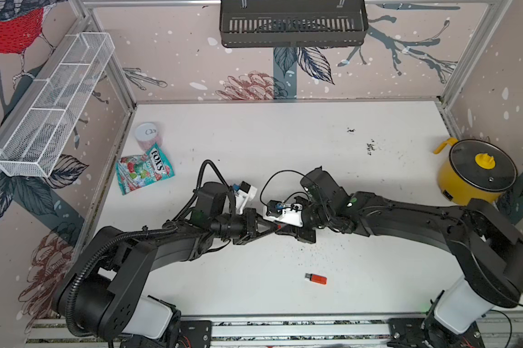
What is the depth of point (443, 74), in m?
1.198
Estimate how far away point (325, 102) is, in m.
1.268
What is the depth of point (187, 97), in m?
1.268
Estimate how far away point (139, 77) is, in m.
1.192
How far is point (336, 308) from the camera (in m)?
0.796
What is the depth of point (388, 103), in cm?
125.3
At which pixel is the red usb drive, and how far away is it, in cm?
(312, 277), 83.0 cm
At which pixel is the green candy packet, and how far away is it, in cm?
(133, 172), 99.4 cm
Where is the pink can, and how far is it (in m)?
(146, 134), 1.071 m
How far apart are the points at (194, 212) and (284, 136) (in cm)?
48.4
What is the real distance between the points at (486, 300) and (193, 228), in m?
0.520
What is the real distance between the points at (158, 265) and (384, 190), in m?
0.696
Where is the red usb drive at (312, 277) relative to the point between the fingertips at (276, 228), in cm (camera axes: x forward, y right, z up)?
-1.1, 9.0, -12.0
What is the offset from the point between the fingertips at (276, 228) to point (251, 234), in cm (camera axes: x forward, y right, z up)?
-8.7, -5.8, 1.3
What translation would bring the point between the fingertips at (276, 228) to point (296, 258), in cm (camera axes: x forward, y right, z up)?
2.8, 5.4, -8.6
